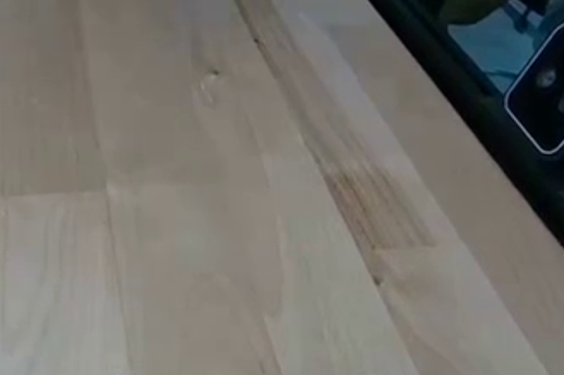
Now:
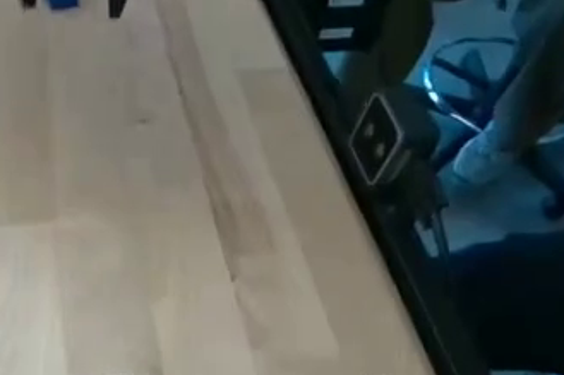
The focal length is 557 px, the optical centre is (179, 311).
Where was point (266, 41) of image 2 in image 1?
out of view
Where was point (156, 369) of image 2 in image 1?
out of view
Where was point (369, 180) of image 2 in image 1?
[545, 149]
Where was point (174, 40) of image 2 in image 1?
out of view
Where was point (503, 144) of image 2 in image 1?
hidden
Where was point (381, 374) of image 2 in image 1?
out of view
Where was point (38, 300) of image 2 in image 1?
[82, 303]
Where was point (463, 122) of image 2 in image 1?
hidden
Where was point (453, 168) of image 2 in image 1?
hidden
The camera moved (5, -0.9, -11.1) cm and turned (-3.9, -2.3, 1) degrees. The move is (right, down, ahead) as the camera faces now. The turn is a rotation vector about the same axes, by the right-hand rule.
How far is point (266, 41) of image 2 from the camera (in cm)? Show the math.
In image 1: out of view, so can't triangulate
Depth by eye ≈ 43.7 cm
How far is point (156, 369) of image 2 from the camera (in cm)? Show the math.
In image 1: out of view, so can't triangulate
Depth by eye ≈ 27.8 cm
